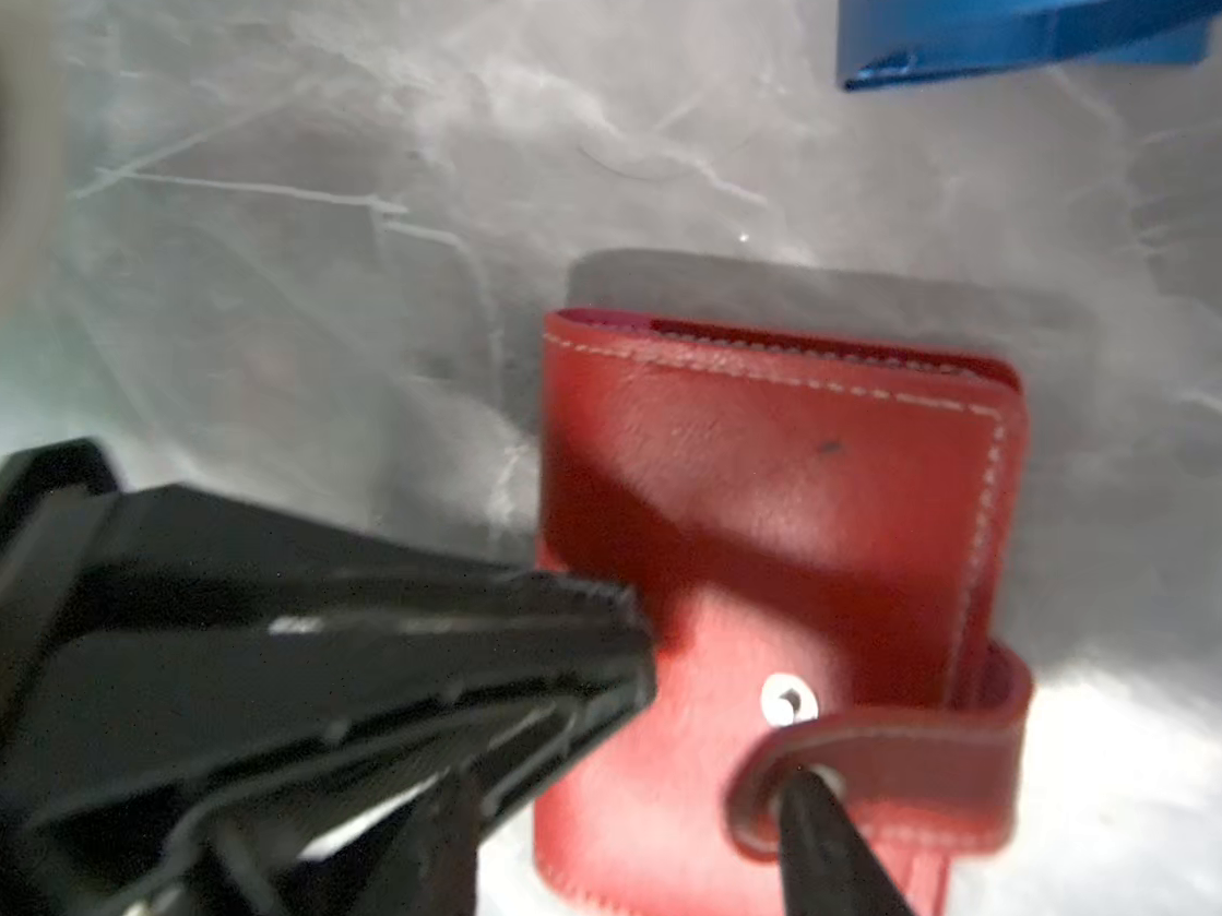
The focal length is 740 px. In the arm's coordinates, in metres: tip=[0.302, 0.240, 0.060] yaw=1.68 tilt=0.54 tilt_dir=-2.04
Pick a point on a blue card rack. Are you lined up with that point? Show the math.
Blue card rack: pixel (957, 0)
Going straight down, the gripper lands at: (720, 646)
Error right in the picture ≈ 0.033 m
Error up in the picture ≈ 0.090 m
Picture right, in the arm's axes = (cos(yaw), sin(yaw)) = (cos(1.68), sin(1.68)) = (-0.109, 0.994)
Picture up, in the arm's axes = (-sin(yaw), cos(yaw)) = (-0.994, -0.109)
Move = error right * picture right + error up * picture up = 0.033 * (-0.109, 0.994) + 0.090 * (-0.994, -0.109) = (-0.093, 0.023) m
Target = tip + move = (0.302, 0.240) + (-0.093, 0.023) = (0.209, 0.263) m
Distance to move = sqrt((-0.093)^2 + 0.023^2) = 0.096 m
Lined up (within 0.02 m)? 0.096 >= 0.02, so no
